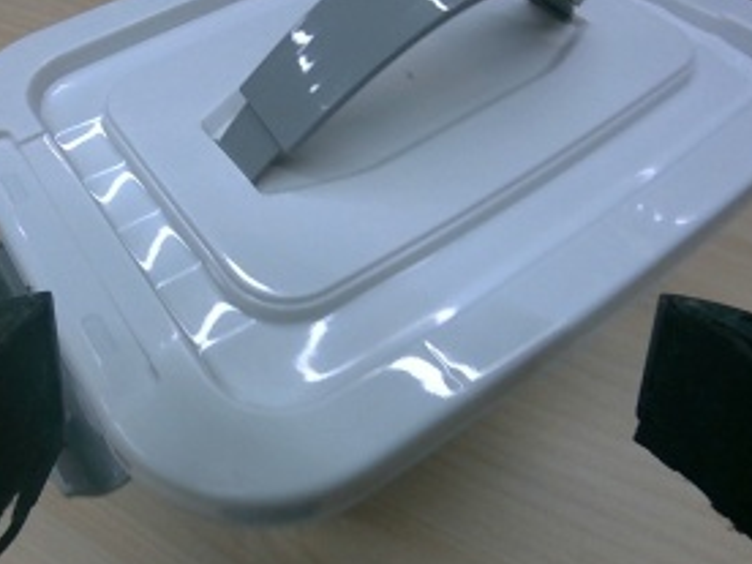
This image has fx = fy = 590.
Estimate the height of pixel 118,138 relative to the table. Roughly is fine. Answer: 13cm
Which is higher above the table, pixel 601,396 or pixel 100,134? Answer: pixel 100,134
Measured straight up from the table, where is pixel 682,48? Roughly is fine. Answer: 13cm
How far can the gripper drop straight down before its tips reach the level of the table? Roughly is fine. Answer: 15cm
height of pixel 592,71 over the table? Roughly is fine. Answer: 14cm
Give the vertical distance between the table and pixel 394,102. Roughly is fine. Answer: 14cm
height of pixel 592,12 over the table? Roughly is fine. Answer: 13cm
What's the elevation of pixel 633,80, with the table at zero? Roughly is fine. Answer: 13cm
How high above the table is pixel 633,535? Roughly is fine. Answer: 0cm
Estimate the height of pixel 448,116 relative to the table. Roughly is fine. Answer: 14cm
